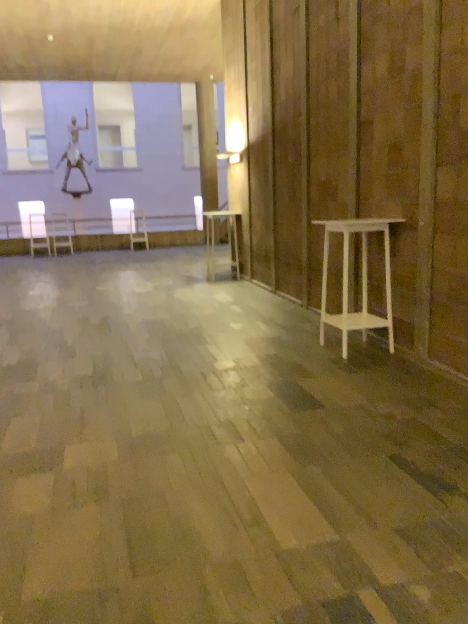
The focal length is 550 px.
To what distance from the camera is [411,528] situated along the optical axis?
2.34 metres

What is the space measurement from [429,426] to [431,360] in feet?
3.95

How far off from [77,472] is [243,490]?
2.93ft

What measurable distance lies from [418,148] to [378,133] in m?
0.57

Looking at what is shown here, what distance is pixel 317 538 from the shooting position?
90.1 inches

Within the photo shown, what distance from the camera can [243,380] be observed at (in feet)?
13.9

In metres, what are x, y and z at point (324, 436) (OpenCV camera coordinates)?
(0.54, 0.74, 3.24)

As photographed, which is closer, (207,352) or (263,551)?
(263,551)

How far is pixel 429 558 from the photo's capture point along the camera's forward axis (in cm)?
214

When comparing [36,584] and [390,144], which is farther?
[390,144]

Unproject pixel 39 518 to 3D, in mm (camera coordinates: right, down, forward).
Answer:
(-885, 939, 2489)

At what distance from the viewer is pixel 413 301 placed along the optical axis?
4.58 m

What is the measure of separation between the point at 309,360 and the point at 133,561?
2787mm

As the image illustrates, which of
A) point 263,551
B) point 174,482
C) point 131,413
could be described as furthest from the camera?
point 131,413

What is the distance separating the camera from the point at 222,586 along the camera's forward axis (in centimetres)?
202

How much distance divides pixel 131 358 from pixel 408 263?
2548 mm

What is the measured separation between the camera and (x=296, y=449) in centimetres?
308

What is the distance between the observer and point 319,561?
2.14 metres

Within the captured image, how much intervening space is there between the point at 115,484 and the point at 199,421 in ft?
2.79

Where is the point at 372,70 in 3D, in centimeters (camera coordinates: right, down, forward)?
(121, -211, 475)

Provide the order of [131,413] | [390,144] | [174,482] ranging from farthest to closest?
[390,144] > [131,413] > [174,482]

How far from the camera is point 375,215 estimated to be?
16.2 feet
